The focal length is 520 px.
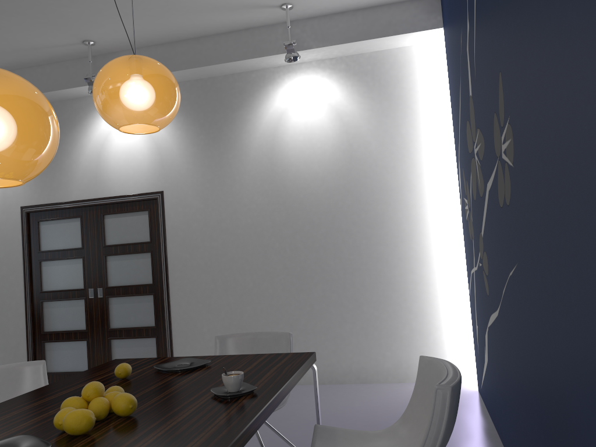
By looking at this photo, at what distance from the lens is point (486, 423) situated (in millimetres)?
3614

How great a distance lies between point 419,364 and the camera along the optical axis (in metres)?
2.22

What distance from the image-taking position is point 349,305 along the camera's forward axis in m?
5.00

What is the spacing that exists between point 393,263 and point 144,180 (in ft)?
9.07

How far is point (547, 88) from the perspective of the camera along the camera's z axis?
1561 millimetres

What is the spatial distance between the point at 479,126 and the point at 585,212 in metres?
1.78

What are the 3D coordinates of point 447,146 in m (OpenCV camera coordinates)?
(1.41, -0.73, 4.86)

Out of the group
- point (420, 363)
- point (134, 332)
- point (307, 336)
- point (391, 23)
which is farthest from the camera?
point (134, 332)

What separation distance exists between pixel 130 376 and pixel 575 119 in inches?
80.5

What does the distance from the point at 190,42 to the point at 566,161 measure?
4450 millimetres

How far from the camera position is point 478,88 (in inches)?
114

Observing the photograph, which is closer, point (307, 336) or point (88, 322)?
point (307, 336)

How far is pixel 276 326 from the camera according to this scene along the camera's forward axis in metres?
5.14

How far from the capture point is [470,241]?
400 centimetres

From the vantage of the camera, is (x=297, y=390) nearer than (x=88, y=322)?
Yes

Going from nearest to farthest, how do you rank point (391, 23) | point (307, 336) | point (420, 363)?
point (420, 363) → point (391, 23) → point (307, 336)

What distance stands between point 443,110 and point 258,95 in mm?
1850

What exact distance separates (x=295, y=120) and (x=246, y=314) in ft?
6.60

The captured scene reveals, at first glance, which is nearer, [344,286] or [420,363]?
[420,363]

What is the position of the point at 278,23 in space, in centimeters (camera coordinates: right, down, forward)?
(-19, -192, 495)

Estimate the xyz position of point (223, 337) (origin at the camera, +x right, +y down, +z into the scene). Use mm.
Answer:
(-479, 729, 3309)

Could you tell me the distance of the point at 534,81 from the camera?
1700 millimetres

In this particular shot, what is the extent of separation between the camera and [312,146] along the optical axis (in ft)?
16.9
